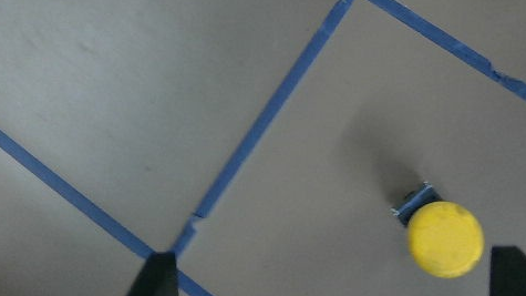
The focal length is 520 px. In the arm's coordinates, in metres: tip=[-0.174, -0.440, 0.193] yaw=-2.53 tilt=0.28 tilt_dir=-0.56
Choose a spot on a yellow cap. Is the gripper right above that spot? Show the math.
Yellow cap: pixel (446, 238)
Spot straight below the gripper: (344, 199)
Error right in the picture ≈ 0.057 m
Error up in the picture ≈ -0.015 m
Picture right, in the arm's axes = (cos(yaw), sin(yaw)) = (cos(-2.53), sin(-2.53)) = (-0.819, -0.574)
Picture up, in the arm's axes = (-sin(yaw), cos(yaw)) = (0.574, -0.819)
Move = error right × picture right + error up × picture up = 0.057 × (-0.819, -0.574) + (-0.015) × (0.574, -0.819) = (-0.055, -0.020) m
Target = tip + move = (-0.174, -0.440) + (-0.055, -0.020) = (-0.229, -0.460) m
Length of the move = √((-0.055)² + (-0.020)²) = 0.059 m
Lined up (within 0.02 m)? 0.059 ≥ 0.02, so no
